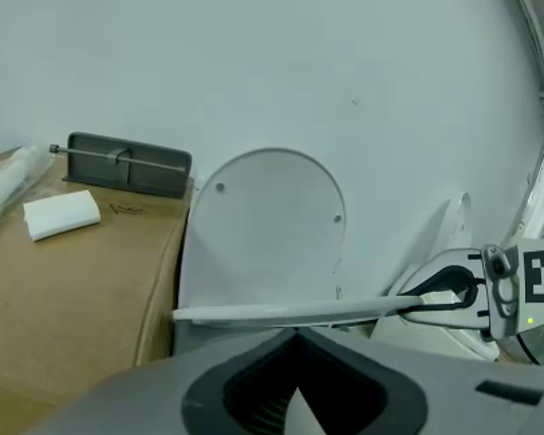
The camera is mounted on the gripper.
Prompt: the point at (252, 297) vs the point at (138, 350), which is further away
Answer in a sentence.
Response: The point at (252, 297) is the farther one.

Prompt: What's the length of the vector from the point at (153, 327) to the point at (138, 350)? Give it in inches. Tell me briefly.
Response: approx 1.4 inches

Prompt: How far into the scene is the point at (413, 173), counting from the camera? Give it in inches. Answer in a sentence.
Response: I'd estimate 29.9 inches.

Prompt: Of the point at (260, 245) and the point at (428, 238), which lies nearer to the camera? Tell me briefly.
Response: the point at (260, 245)

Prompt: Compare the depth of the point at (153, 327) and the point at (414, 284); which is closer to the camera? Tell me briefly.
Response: Should be the point at (153, 327).

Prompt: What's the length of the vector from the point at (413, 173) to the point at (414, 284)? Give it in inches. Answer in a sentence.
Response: I get 30.8 inches.

